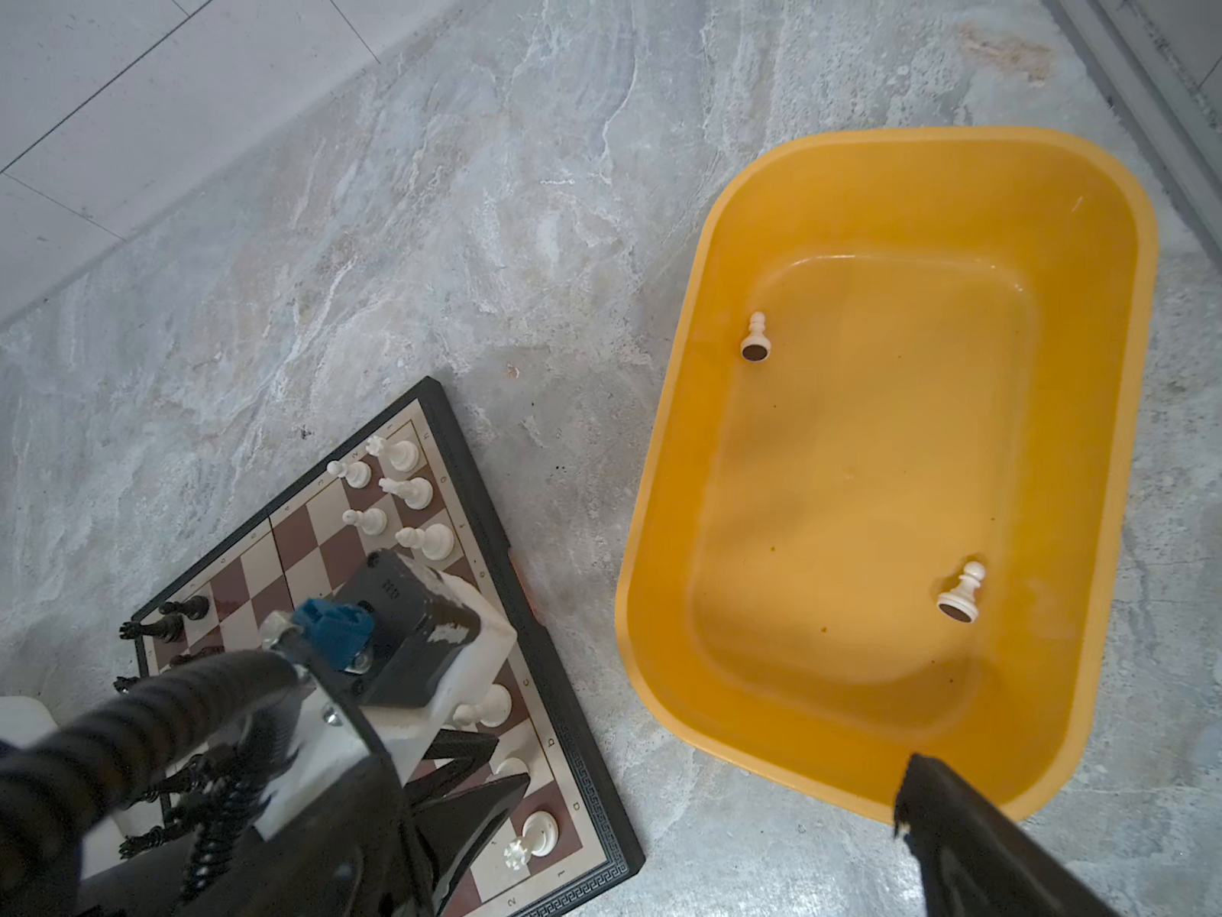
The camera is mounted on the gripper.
**Question:** Would turning the camera right swing it toward or away from the pawn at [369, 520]?
**Answer:** Away from

**Question:** Which direction, left or right, would a camera pan that heads toward the pawn?
**Answer:** Left

